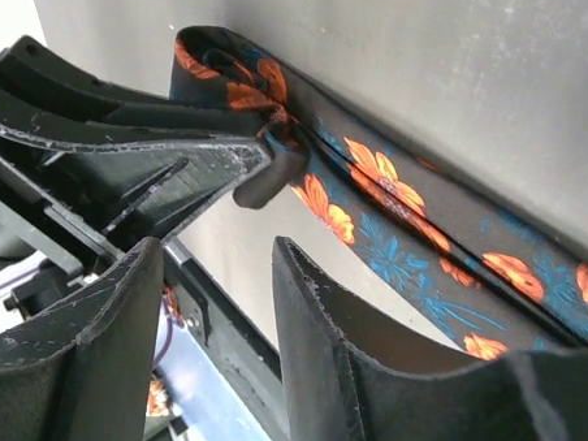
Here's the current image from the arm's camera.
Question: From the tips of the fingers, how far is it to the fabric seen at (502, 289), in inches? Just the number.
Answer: 4.0

